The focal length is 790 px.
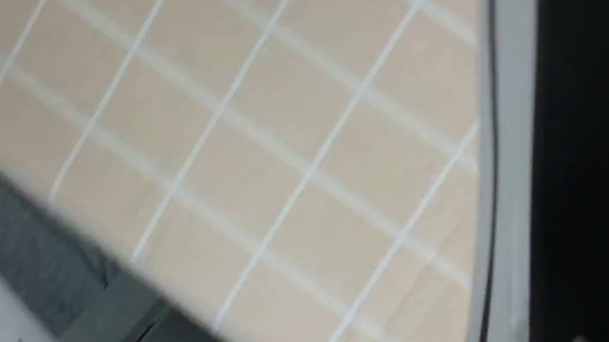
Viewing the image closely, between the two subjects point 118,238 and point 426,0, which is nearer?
point 426,0

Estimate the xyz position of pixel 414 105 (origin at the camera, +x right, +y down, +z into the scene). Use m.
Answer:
(0.045, -0.027, 0.328)

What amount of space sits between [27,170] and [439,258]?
197mm

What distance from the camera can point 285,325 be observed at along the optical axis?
0.347 m

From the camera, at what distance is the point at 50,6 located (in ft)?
1.204

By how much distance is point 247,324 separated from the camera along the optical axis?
0.352 metres

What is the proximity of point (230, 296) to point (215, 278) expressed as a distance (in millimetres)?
10

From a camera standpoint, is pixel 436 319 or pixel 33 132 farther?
pixel 33 132

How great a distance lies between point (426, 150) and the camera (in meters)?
0.328

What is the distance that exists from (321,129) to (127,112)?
91mm

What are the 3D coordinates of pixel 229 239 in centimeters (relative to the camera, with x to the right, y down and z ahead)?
(-3.3, 3.1, 35.2)

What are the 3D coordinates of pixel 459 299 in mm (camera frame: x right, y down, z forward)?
(65, 54, 328)

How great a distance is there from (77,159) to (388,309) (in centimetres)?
15.9

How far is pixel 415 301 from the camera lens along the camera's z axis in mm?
332

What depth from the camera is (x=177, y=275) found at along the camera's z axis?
0.359 meters

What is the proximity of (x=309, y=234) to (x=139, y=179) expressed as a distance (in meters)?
0.083

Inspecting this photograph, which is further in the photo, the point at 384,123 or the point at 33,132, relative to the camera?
the point at 33,132

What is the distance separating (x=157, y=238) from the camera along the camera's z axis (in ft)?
1.182

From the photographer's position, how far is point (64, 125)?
0.370 metres

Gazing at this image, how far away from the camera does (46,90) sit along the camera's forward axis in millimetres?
371

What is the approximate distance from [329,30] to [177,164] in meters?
0.090
